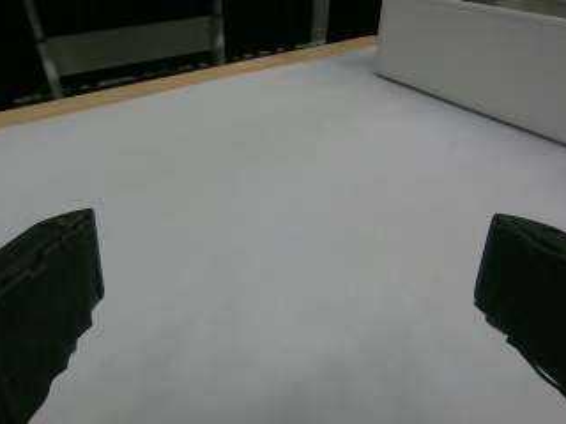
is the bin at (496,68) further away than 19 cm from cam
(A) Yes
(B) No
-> A
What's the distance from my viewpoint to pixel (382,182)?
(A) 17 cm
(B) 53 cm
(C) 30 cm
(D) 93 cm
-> C
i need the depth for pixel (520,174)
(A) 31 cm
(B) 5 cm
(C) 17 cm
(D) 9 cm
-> A
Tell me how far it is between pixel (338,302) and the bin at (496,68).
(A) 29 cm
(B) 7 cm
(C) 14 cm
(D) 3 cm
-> A
